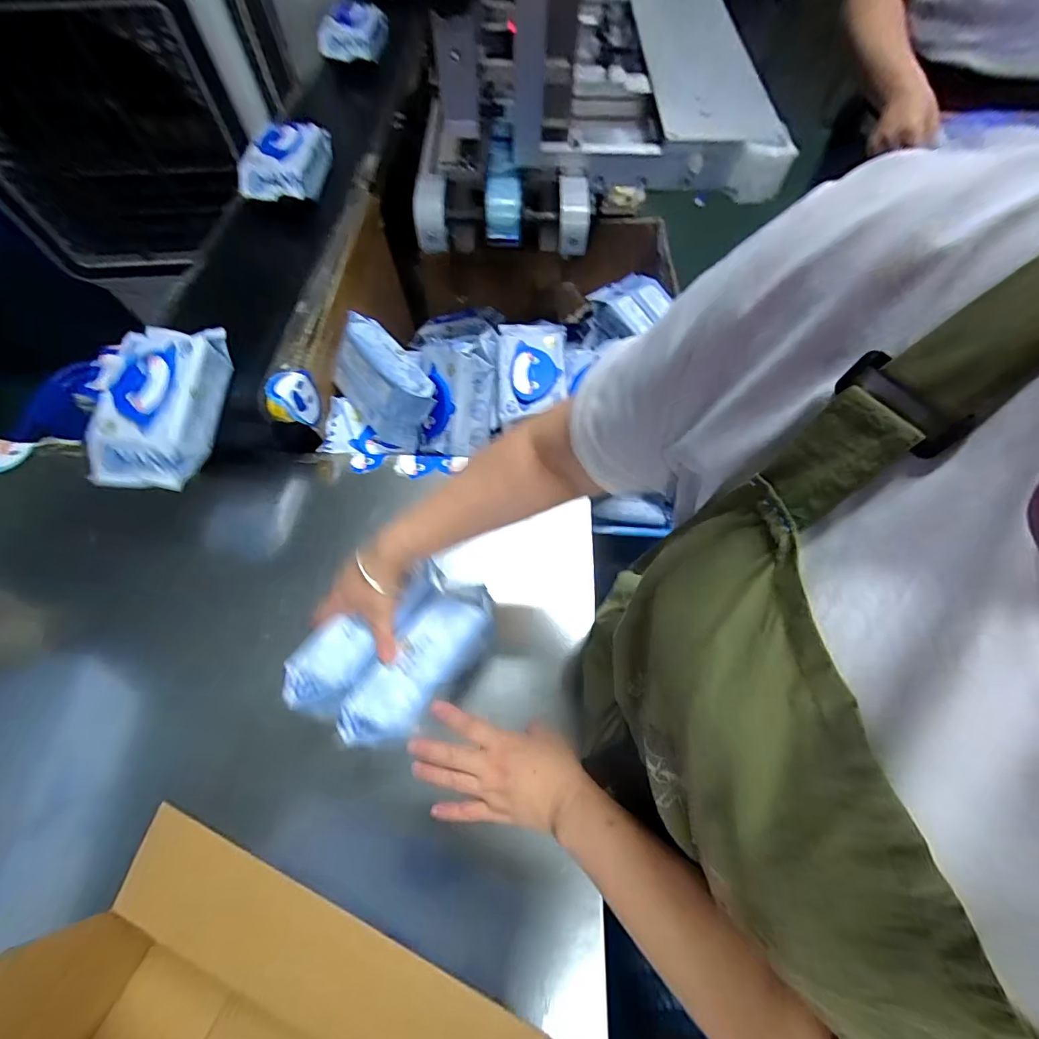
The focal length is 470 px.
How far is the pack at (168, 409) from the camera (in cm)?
60.4
